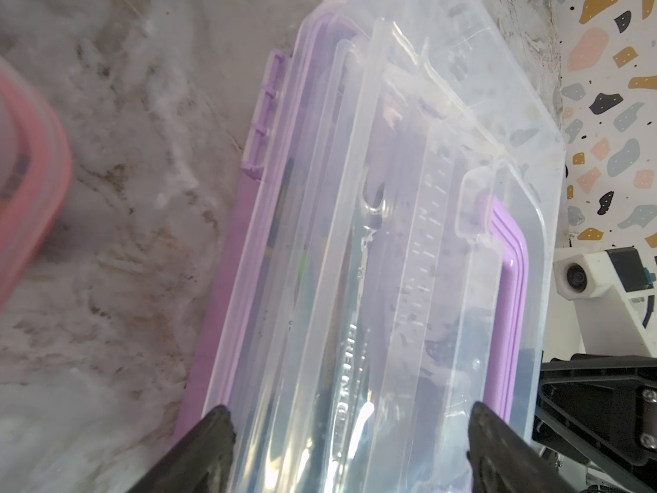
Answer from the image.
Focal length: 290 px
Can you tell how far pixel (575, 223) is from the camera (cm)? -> Depth: 55.3 centimetres.
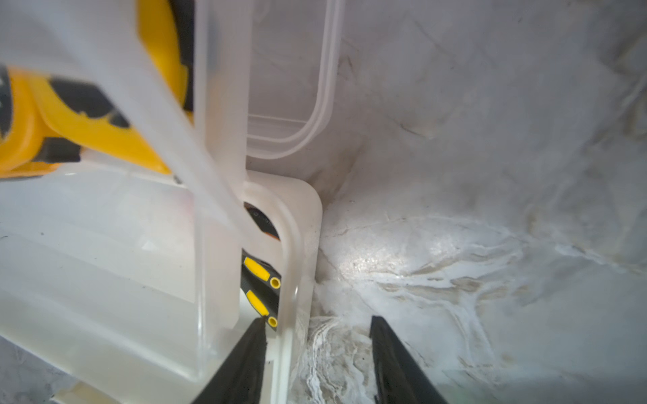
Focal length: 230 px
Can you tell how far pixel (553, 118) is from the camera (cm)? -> Depth: 11.5 centimetres.
